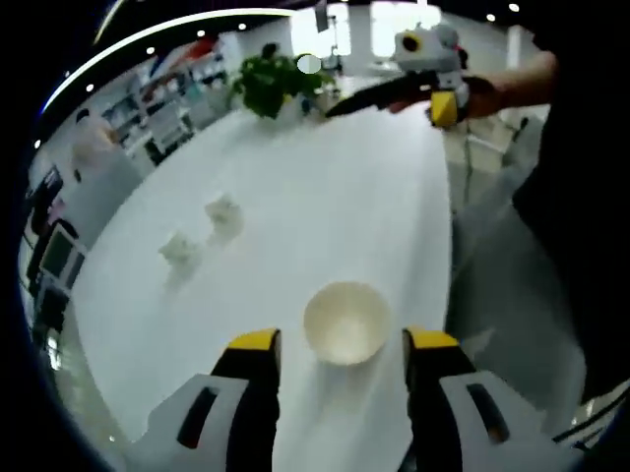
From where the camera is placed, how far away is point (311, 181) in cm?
45.0

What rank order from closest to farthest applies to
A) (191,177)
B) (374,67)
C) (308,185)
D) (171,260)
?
(171,260), (308,185), (191,177), (374,67)

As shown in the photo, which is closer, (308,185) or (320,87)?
(308,185)

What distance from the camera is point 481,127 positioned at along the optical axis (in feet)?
8.458

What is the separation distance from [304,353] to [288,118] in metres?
0.765

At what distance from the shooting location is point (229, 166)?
54.1 cm

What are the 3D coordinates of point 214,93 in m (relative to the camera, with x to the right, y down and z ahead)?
(-1.655, -1.991, 1.915)

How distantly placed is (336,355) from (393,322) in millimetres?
143

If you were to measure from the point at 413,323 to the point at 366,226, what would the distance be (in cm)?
17.9

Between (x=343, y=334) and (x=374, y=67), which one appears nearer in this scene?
(x=343, y=334)

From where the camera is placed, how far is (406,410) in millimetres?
183

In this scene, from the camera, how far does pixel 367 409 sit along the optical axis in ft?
0.621

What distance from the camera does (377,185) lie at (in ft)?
1.401

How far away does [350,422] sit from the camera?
0.180 metres

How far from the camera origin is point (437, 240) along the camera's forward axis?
33.0cm

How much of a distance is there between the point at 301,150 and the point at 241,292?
421 millimetres

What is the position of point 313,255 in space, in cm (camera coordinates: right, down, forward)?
(-3.8, 2.1, 33.1)
